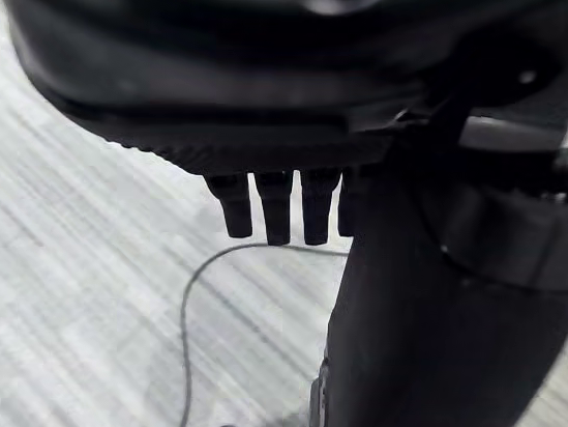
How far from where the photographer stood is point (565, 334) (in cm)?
4.7

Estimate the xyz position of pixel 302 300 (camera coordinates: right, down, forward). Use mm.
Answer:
(36, 160, 569)

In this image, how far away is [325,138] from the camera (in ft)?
0.21

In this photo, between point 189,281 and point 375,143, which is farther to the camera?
point 189,281

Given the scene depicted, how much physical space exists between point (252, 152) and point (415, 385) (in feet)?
0.19

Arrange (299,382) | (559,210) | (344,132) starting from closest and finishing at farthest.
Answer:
(559,210) → (344,132) → (299,382)

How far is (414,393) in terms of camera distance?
5.9 cm

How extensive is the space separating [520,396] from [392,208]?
0.136 feet

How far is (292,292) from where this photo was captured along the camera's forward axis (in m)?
0.57

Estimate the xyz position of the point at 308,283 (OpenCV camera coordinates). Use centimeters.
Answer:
(4.8, 13.3, 58.3)

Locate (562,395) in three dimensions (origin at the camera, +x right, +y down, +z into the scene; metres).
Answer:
(0.493, 0.321, 0.510)

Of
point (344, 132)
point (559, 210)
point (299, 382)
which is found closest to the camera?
point (559, 210)

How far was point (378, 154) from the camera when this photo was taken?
68 millimetres

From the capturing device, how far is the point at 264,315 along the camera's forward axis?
0.56 m

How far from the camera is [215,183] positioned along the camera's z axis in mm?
122

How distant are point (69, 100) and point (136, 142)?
1.3cm

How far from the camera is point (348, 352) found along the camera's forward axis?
6.9 cm

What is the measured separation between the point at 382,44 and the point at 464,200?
0.03 meters

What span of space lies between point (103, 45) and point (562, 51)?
0.07 m

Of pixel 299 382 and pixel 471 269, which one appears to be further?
pixel 299 382

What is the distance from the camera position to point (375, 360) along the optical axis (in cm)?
6.3

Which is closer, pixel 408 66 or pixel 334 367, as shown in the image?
pixel 408 66
